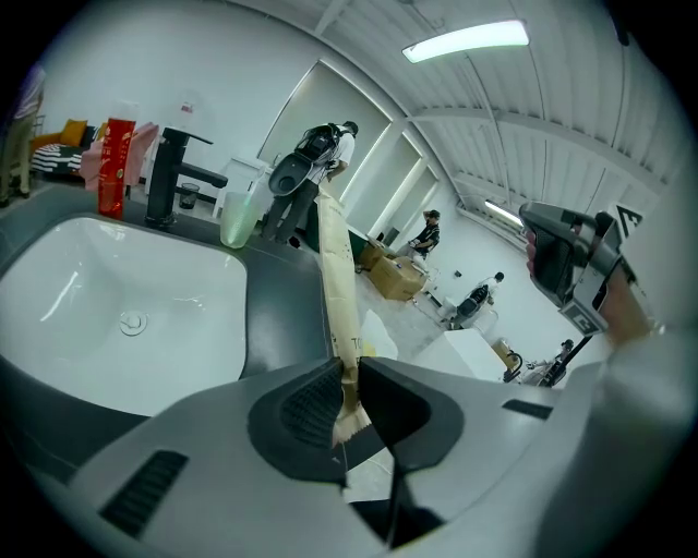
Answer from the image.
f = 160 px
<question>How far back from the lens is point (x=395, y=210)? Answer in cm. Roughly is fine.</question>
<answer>~347 centimeters</answer>
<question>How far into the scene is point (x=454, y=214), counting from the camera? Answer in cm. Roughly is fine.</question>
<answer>~429 centimeters</answer>
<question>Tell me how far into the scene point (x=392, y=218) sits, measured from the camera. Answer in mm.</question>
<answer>~3685 millimeters</answer>
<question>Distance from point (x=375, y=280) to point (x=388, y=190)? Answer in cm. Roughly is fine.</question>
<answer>~198 centimeters</answer>
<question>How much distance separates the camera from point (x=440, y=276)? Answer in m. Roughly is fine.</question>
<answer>~4.69 meters</answer>
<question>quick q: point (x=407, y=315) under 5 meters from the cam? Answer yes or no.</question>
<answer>yes</answer>
